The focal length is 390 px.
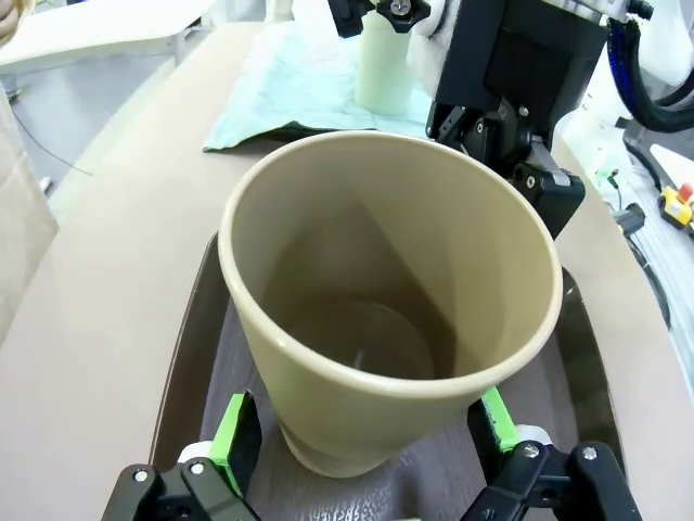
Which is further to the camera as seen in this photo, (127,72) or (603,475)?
(127,72)

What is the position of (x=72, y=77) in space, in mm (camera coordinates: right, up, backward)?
(-2182, 1508, -2325)

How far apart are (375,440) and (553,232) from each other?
0.426 feet

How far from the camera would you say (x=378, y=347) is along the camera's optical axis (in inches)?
6.36

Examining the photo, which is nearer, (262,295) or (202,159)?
(262,295)

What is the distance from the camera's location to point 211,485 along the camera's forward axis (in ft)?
0.272

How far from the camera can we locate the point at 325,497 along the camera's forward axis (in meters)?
0.190

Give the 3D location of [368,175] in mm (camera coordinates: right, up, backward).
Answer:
(7, 29, -120)

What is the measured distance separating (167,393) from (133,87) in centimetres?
284.2

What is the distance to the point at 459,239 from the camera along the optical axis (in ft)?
0.401

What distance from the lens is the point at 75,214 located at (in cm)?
29.8

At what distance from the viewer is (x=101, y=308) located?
0.806ft

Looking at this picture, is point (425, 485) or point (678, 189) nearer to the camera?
point (425, 485)

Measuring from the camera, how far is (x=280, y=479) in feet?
0.636

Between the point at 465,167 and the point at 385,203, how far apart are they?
0.030 meters

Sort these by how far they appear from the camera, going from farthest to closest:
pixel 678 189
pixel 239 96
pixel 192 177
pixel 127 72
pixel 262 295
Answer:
pixel 127 72
pixel 678 189
pixel 239 96
pixel 192 177
pixel 262 295

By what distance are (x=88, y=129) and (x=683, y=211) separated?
2715mm

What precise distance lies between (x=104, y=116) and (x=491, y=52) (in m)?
2.566

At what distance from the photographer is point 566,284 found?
289mm

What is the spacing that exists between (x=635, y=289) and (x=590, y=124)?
1.522 ft

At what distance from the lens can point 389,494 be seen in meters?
0.195

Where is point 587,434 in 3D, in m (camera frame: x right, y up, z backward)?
(0.169, -0.118, -0.223)

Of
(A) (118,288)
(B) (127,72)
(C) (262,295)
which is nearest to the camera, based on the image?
(C) (262,295)
